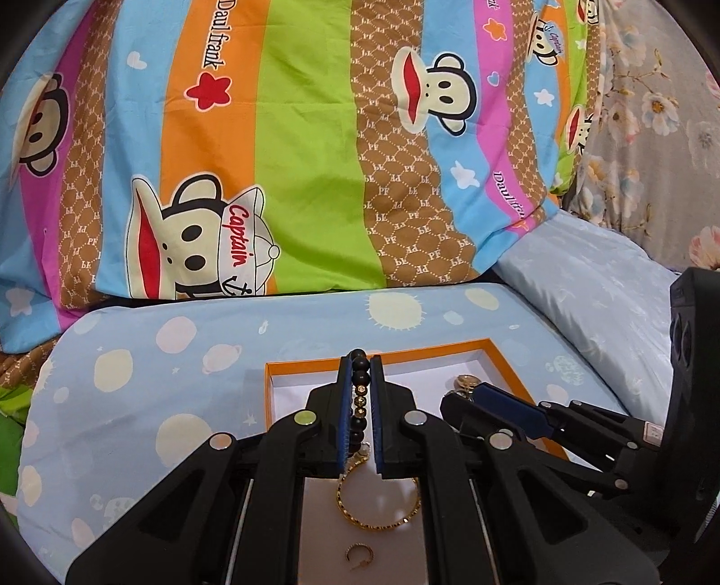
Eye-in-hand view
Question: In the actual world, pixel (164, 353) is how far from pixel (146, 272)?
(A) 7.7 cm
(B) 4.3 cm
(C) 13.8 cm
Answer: (C)

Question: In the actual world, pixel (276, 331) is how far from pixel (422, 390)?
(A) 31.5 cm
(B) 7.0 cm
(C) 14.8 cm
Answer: (C)

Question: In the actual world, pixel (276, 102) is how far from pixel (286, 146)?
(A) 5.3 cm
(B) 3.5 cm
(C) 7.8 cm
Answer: (C)

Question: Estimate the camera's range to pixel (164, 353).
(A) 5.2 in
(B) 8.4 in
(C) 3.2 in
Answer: (B)

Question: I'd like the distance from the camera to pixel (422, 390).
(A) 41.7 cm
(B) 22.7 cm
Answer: (B)

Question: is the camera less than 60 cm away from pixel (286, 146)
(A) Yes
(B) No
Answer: (A)

